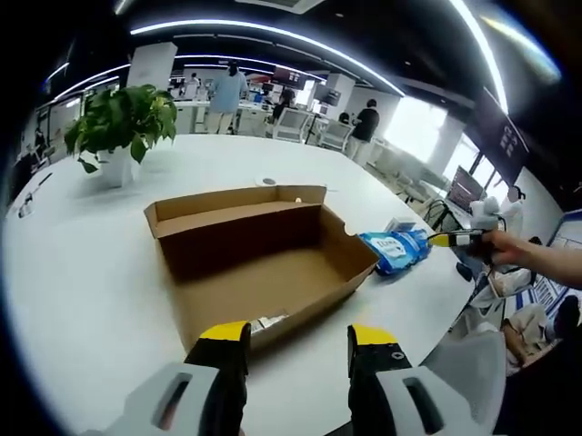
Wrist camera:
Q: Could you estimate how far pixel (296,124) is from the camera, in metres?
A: 2.414m
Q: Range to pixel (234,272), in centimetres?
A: 29.2cm
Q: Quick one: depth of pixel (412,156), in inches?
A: 140.4in
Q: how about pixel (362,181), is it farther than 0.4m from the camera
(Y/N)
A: Y
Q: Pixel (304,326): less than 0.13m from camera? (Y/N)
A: N
